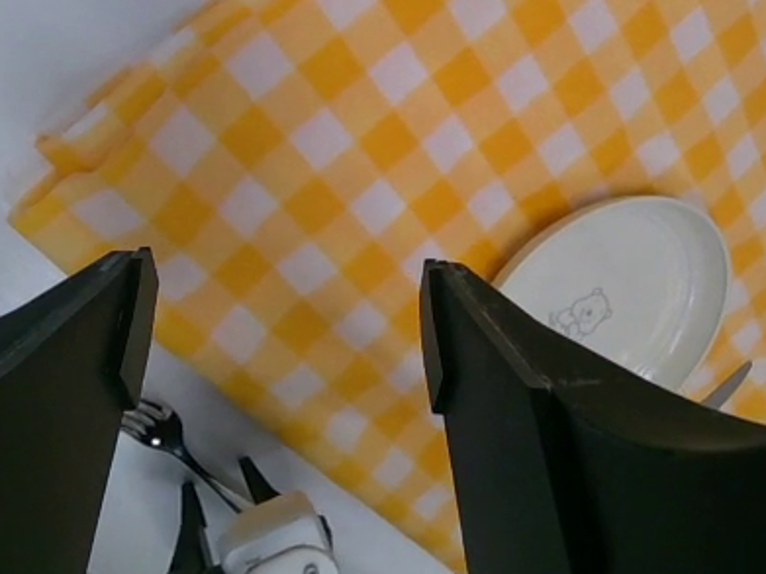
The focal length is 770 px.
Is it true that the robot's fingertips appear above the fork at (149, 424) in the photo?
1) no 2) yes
2) yes
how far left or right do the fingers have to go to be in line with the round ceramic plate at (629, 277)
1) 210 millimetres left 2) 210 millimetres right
2) 210 millimetres right
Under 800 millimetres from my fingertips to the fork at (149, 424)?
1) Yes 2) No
1) Yes
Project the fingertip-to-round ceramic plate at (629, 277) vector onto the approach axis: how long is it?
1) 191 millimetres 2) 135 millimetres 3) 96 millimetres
1) 191 millimetres
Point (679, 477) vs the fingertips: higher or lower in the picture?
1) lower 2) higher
1) lower
